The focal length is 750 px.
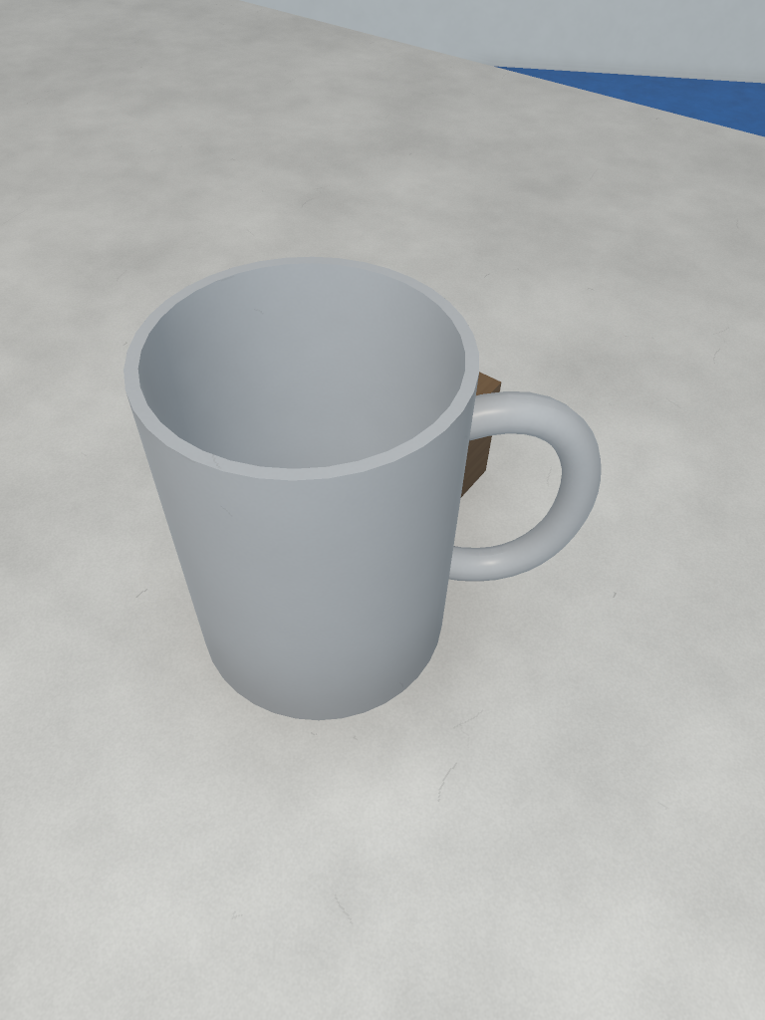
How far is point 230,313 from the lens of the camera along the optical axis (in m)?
0.188

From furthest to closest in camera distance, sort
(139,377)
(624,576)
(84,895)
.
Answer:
(624,576) > (84,895) > (139,377)

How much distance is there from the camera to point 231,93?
19.90 inches

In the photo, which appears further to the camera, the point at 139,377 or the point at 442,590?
the point at 442,590

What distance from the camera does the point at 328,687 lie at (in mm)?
201

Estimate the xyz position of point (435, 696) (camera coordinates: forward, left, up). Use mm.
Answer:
(221, -16, -55)

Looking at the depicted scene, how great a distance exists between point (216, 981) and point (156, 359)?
0.475 ft

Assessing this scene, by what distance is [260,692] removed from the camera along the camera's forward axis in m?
0.210

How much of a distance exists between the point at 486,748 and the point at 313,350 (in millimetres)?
121

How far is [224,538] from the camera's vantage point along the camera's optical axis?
156mm

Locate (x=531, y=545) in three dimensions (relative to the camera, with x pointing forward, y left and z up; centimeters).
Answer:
(21.2, -4.2, -1.0)

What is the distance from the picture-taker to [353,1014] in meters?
0.170

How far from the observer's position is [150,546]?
0.255 metres

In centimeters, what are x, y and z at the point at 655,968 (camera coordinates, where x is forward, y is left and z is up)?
(17.7, -6.5, -10.8)

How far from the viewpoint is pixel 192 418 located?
0.644 ft

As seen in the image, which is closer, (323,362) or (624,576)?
(323,362)

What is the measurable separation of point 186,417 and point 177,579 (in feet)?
0.238

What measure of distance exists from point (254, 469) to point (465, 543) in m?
0.131

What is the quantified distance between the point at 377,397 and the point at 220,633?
0.078 m

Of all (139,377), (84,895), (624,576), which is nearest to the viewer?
(139,377)

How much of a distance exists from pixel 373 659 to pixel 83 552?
0.383 feet

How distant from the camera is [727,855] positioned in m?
0.193

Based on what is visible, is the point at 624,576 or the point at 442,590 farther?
the point at 624,576
